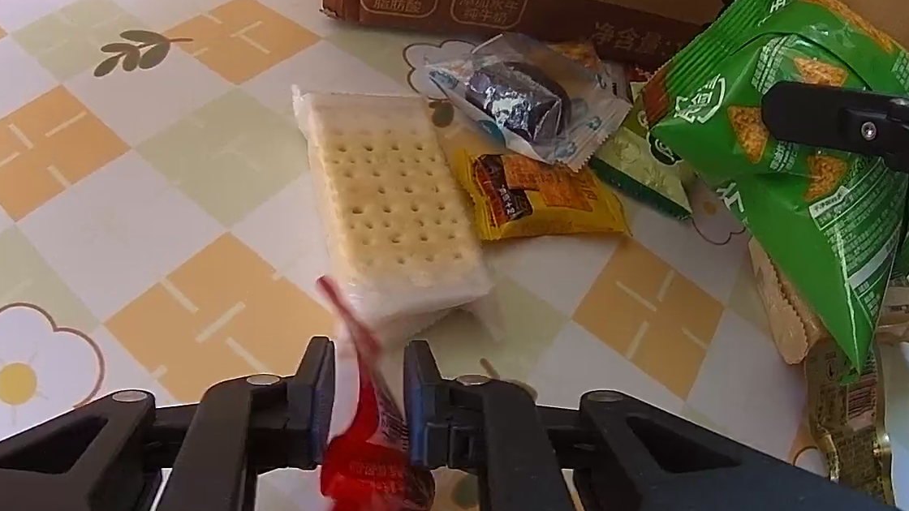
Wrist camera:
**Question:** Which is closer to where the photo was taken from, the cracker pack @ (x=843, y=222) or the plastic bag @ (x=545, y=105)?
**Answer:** cracker pack

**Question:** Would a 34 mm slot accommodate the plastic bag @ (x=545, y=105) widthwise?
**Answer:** no

